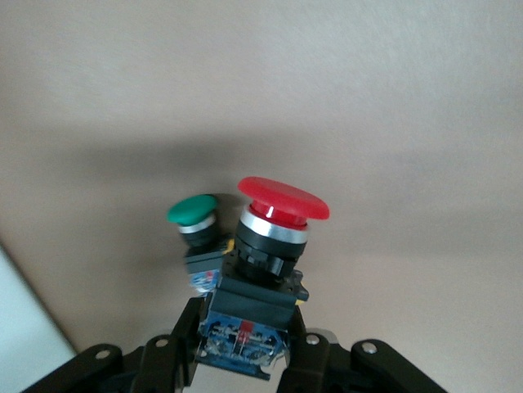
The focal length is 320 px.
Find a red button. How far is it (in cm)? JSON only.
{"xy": [280, 204], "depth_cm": 12.2}
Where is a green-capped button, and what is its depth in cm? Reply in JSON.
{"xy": [189, 212], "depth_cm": 23.4}
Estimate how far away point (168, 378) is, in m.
0.09
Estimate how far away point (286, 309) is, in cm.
12.4
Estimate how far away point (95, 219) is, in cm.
27.8
